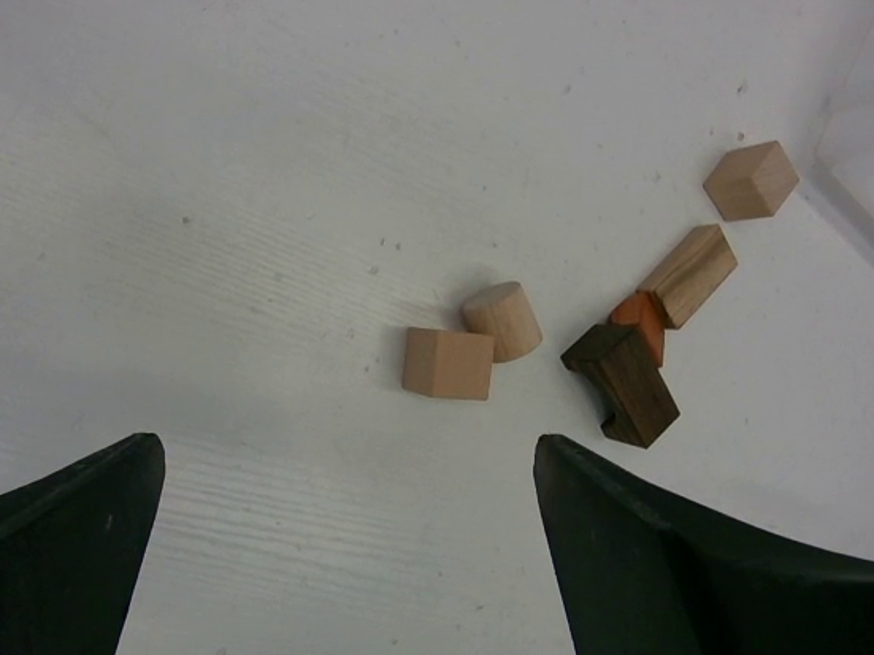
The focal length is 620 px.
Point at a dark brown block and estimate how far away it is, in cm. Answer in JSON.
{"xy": [611, 354], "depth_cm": 30.6}
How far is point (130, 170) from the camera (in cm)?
24.1
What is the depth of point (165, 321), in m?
0.25
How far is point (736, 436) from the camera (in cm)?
39.4
